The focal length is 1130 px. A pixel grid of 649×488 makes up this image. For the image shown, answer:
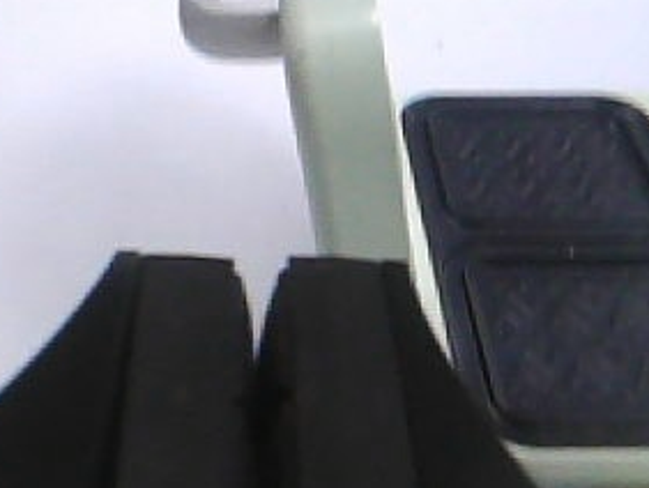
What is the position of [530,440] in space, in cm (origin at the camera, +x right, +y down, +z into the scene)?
(7.9, 7.5, 46.1)

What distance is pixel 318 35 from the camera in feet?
1.124

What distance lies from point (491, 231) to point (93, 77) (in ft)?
1.078

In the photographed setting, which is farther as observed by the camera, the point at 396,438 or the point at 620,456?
the point at 620,456

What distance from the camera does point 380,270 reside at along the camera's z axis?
0.113 m

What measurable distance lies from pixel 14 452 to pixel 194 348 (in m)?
0.021

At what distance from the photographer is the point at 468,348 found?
500mm

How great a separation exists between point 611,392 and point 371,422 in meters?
0.415

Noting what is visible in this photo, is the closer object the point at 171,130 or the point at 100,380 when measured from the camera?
the point at 100,380

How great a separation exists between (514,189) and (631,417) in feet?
0.489

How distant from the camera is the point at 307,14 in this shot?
0.349 metres

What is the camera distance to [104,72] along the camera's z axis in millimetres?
762

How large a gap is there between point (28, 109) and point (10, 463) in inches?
26.56

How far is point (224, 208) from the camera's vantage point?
65.6cm

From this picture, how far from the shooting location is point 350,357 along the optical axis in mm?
98

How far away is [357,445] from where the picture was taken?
8.7 cm

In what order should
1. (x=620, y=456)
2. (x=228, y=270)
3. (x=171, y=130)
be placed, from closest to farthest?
(x=228, y=270), (x=620, y=456), (x=171, y=130)

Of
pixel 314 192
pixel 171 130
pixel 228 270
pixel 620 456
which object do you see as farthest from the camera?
pixel 171 130

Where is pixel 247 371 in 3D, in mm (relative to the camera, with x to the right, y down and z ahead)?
(-7, 11, 98)

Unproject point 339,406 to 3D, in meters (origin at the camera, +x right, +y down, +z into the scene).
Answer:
(0.001, 0.012, 0.091)

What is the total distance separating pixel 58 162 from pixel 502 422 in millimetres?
338

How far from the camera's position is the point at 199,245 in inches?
24.91

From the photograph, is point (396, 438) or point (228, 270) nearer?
point (396, 438)
